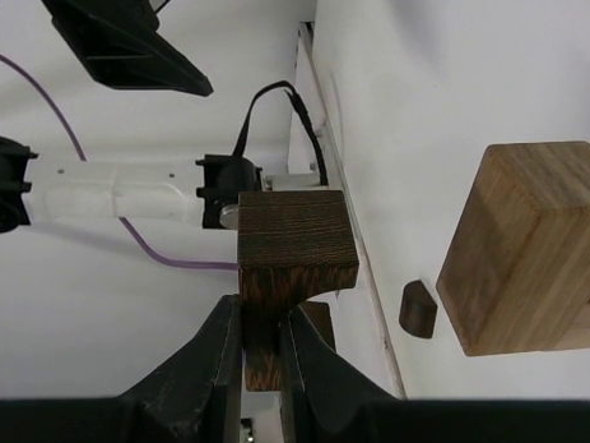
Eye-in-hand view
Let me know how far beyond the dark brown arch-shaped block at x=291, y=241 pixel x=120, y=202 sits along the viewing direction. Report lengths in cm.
42.1cm
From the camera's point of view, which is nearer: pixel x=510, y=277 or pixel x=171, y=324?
pixel x=510, y=277
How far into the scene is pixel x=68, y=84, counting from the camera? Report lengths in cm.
84.0cm
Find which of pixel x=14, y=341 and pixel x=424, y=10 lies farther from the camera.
pixel x=14, y=341
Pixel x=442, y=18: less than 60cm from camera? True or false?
true
